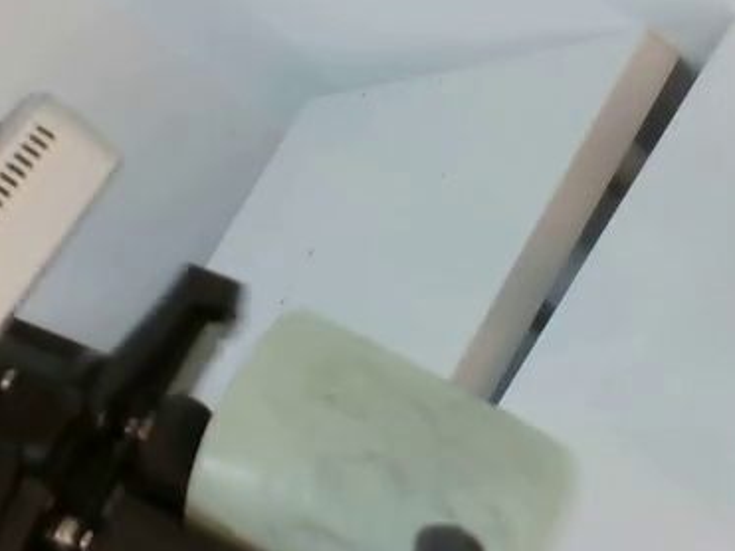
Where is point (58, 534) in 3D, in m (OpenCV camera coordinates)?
(-0.071, 0.060, 0.278)

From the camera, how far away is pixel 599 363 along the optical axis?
0.649 meters

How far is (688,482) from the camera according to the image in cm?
54.8

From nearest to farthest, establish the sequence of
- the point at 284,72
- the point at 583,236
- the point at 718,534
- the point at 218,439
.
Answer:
the point at 218,439, the point at 718,534, the point at 583,236, the point at 284,72

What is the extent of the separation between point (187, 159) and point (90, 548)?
928mm

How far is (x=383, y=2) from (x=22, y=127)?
2.062 feet

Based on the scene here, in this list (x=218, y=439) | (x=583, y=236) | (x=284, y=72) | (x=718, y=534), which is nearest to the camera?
(x=218, y=439)

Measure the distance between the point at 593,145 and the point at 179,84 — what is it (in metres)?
0.548

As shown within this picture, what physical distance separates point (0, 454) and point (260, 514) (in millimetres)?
72

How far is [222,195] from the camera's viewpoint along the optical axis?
120.3cm

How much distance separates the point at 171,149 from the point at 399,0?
37.7 centimetres

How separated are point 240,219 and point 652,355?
1.855 feet

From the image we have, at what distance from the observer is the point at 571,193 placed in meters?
0.723

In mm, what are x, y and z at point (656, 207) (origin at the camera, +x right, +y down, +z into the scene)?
(165, -39, 686)

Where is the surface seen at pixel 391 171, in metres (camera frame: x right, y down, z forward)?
(0.018, -0.079, 0.910)

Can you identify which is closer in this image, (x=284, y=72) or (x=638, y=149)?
(x=638, y=149)

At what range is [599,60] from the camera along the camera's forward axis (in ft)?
2.501

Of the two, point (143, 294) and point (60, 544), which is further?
point (143, 294)

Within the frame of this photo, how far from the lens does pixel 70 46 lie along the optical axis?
1.109 m

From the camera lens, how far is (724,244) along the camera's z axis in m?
0.626

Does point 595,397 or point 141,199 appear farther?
point 141,199

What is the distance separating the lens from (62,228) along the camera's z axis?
11.16 inches

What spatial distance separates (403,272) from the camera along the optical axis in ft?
2.650
